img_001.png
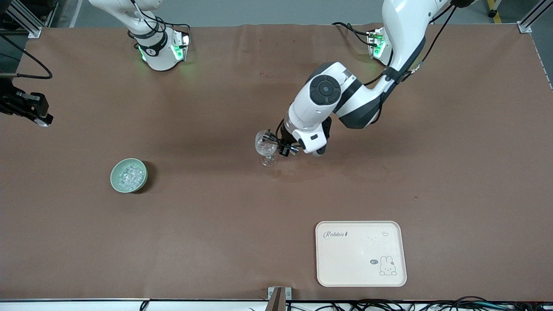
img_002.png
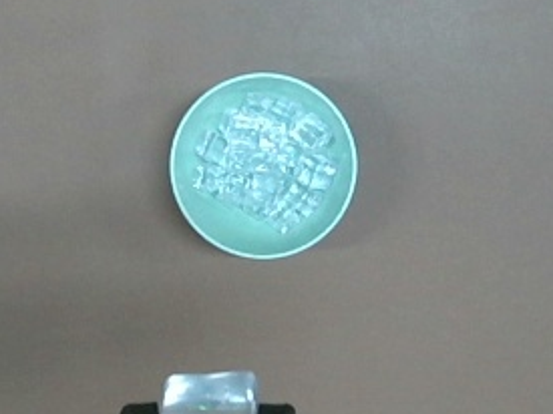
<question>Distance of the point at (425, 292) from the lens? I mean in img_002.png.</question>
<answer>Approx. 62.8 cm</answer>
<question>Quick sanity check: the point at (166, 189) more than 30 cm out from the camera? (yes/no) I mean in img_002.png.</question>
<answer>Yes</answer>
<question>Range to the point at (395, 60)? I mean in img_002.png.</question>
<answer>Approx. 60.0 cm</answer>
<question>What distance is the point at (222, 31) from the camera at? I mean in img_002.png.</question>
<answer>Approx. 59.5 cm</answer>
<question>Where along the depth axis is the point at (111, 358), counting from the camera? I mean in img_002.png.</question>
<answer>Approx. 63.3 cm</answer>
